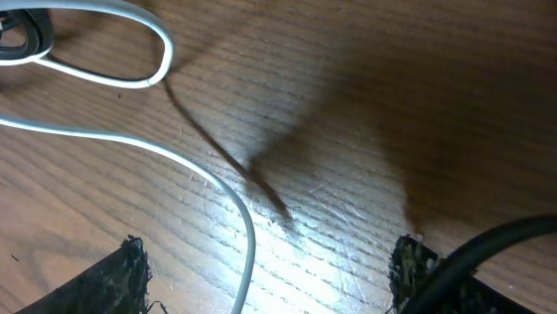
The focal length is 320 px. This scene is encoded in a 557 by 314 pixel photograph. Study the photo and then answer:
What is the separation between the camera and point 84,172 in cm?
15.5

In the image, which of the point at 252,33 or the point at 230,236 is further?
the point at 230,236

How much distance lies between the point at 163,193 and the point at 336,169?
0.254 ft

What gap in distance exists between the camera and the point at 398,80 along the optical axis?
0.343 feet

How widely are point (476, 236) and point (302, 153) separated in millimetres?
62

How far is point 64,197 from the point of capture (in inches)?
6.42

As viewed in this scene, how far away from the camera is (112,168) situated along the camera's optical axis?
0.148m

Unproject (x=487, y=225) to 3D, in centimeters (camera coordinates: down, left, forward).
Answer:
(2.2, -6.6, 10.5)

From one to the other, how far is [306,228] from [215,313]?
6.3 cm

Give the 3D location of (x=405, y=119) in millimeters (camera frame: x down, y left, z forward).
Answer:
(-12, -41, 106)

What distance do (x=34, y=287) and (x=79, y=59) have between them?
14.3cm

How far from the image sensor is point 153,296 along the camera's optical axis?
0.156 metres

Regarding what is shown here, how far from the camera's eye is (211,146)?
0.130 metres

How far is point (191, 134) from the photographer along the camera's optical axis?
13.2 cm

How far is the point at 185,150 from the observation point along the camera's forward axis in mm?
134

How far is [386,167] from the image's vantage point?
0.364 ft

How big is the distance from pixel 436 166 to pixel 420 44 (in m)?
0.039

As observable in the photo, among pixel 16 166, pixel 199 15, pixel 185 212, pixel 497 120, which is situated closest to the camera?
pixel 497 120

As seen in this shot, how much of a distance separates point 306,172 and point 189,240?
0.064 meters

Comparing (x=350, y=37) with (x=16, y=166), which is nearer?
(x=350, y=37)

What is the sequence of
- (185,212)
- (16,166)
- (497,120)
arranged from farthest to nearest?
(16,166)
(185,212)
(497,120)

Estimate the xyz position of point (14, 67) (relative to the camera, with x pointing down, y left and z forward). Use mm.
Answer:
(-46, 135, 155)

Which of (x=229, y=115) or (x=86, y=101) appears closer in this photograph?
(x=229, y=115)
